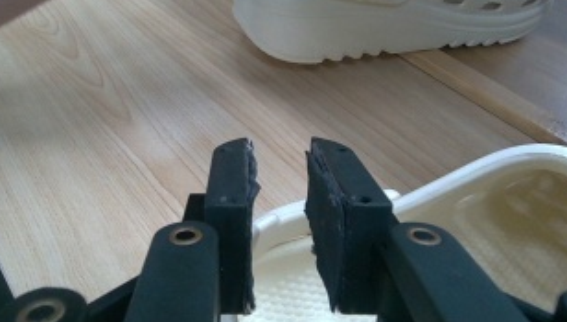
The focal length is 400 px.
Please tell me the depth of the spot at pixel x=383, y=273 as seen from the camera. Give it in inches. About 3.0 in from the camera.
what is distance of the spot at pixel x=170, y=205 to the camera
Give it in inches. 8.6 in from the camera.
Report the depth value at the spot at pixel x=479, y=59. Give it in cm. It's 32.3 cm away.
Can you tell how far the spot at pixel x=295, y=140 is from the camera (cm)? It's roughly 25.7 cm from the lens.
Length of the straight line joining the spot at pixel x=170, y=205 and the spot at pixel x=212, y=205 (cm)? That's roughly 15.2 cm.
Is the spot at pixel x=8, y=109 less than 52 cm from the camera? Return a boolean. true
